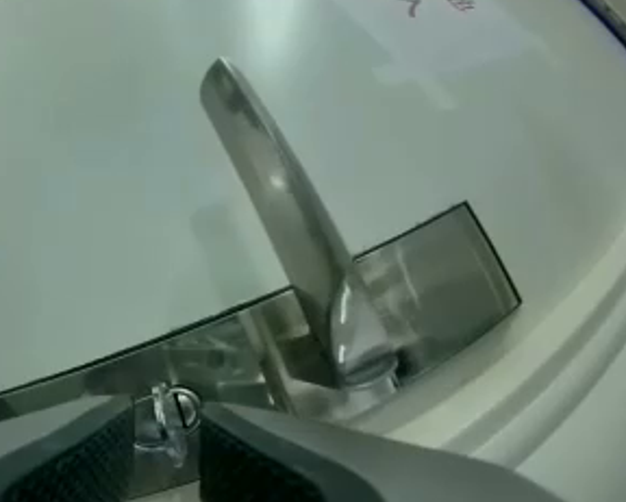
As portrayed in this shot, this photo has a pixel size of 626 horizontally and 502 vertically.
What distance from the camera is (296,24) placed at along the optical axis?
25.0 cm

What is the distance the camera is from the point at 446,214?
21.1 centimetres

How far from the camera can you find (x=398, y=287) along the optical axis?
0.607ft

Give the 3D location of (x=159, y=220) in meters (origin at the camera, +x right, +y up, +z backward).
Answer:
(-0.084, 0.017, -0.169)

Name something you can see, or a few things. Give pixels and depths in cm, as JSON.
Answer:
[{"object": "small metal key", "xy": [172, 411], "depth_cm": 13.6}, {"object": "lever handle", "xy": [270, 203], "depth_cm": 12.1}, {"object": "steel lock plate", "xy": [116, 379], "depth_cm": 13.3}]

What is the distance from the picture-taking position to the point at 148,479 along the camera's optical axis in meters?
0.120

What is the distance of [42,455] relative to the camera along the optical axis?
0.052m

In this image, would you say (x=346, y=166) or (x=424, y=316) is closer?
(x=424, y=316)

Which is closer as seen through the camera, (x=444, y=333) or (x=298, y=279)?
(x=298, y=279)

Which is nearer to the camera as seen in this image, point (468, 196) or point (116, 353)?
point (116, 353)

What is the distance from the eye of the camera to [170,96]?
0.199 m

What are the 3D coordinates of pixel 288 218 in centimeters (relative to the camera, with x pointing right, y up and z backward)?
(-0.9, 1.2, -11.8)

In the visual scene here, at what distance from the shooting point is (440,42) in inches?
11.06

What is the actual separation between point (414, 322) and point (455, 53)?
0.798 feet

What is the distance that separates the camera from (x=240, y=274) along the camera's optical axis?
0.559ft

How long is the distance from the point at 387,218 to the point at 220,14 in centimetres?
21.8

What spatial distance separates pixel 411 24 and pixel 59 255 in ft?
1.133

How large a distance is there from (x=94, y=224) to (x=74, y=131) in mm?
78
